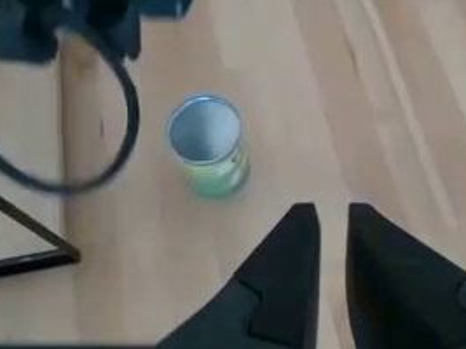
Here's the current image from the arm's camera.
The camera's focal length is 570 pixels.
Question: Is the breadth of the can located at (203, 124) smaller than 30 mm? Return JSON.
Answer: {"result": false}

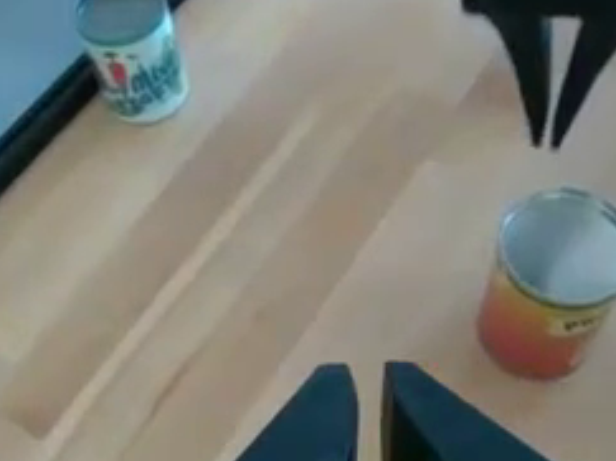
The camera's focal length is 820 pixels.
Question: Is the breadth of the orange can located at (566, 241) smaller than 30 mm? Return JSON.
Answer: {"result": false}

